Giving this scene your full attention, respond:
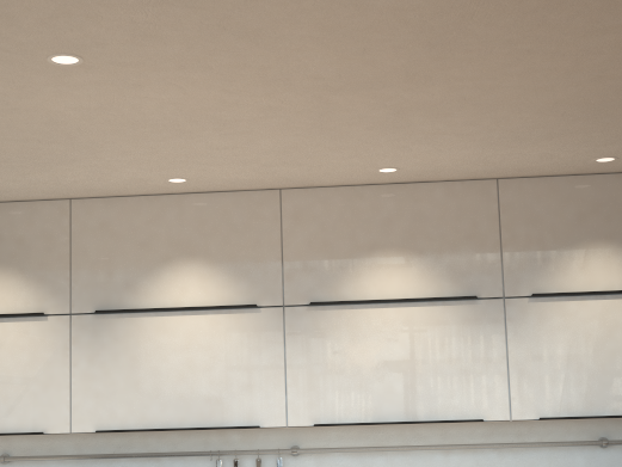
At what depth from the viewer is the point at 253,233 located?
13.9 ft

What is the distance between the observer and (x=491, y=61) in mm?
2780

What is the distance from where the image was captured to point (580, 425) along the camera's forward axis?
432cm

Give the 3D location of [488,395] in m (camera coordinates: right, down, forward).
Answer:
(0.68, 0.62, 4.06)

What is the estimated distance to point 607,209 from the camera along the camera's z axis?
4139 millimetres

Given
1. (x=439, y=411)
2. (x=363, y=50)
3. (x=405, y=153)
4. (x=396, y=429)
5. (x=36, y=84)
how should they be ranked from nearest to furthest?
(x=363, y=50), (x=36, y=84), (x=405, y=153), (x=439, y=411), (x=396, y=429)

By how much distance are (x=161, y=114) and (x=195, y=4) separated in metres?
0.86

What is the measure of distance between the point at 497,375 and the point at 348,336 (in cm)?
59

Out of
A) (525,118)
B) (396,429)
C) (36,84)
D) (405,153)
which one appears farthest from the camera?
(396,429)

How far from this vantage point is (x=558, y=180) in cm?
417

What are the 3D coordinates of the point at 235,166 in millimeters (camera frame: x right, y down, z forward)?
(-273, -242, 3854)

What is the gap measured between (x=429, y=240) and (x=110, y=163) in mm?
1280

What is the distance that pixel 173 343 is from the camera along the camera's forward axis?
164 inches

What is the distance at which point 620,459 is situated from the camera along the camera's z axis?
14.1ft

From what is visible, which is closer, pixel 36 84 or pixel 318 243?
pixel 36 84

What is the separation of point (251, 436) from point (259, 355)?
46 cm

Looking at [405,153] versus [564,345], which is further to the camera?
[564,345]

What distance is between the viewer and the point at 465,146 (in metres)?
3.67

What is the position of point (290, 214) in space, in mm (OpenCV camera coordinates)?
(-81, -75, 4229)

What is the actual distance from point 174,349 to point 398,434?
39.1 inches

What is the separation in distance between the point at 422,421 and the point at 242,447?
811 millimetres

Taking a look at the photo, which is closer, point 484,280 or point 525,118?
point 525,118

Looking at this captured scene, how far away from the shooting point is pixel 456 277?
13.6 feet
